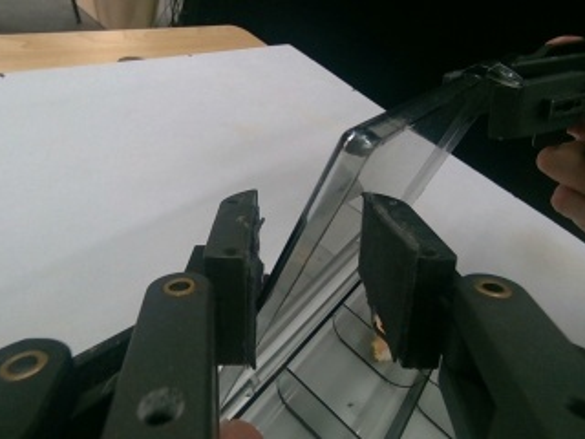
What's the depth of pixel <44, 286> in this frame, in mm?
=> 200 millimetres
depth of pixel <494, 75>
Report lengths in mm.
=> 180 millimetres
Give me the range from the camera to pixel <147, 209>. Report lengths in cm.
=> 26.4 centimetres
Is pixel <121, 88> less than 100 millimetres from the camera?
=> No
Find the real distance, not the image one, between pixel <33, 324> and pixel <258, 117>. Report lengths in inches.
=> 11.3 inches
